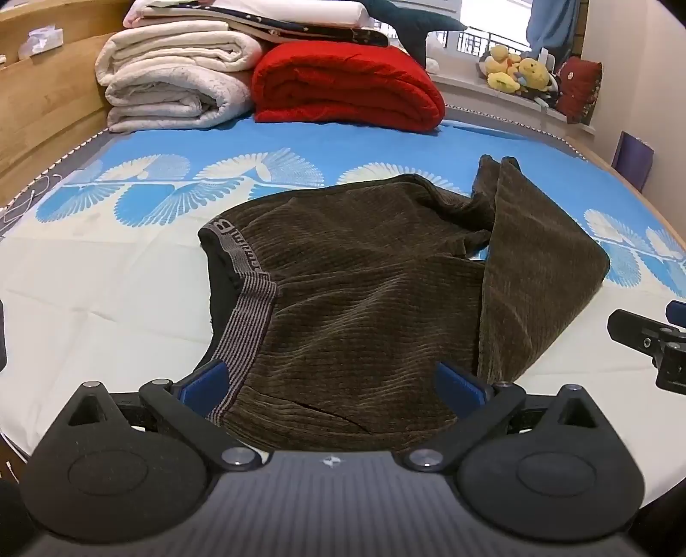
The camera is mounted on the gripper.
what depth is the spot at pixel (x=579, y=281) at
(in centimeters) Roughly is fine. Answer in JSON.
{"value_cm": 40}
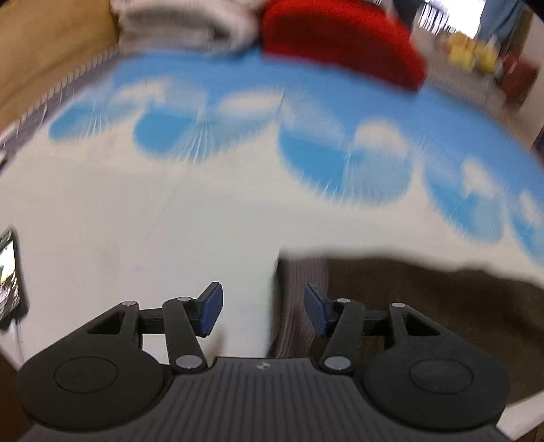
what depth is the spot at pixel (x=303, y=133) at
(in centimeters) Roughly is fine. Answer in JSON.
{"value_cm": 47}
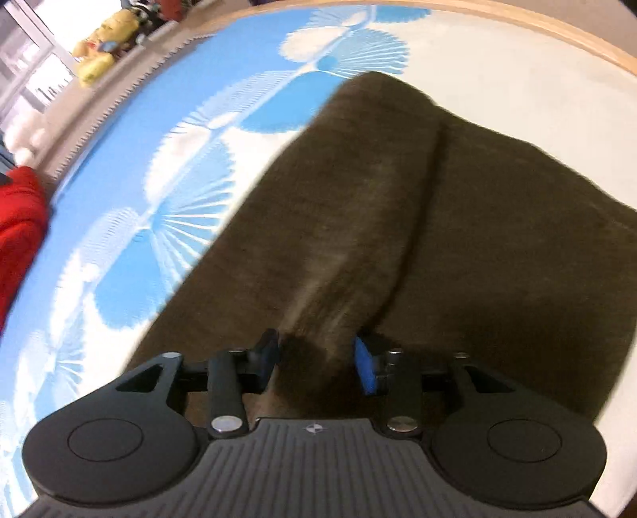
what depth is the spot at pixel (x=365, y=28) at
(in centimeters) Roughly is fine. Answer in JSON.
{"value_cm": 34}
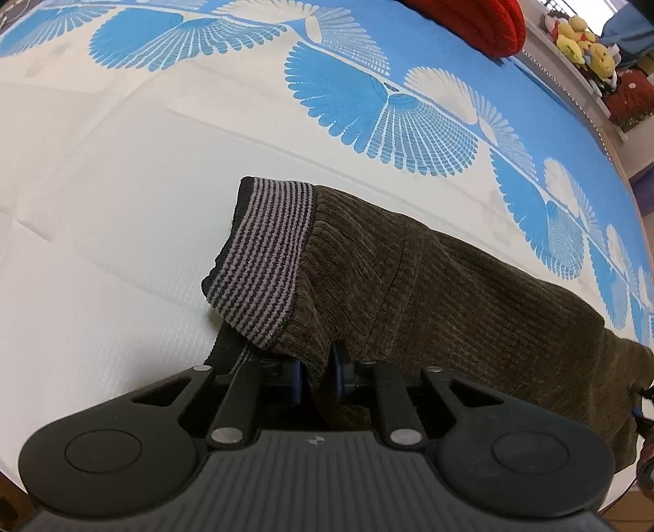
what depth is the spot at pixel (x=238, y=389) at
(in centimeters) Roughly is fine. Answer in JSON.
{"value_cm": 8}
